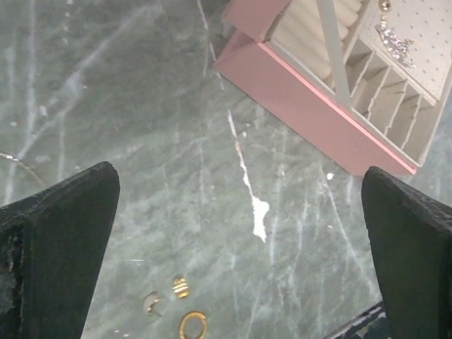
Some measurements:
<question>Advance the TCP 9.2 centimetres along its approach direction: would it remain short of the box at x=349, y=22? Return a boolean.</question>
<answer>true</answer>
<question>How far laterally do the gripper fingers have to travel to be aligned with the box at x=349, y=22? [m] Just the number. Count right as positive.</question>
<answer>0.079</answer>
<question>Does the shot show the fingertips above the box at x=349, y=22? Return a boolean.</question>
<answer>false</answer>
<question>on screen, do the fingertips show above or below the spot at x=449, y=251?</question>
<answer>above</answer>
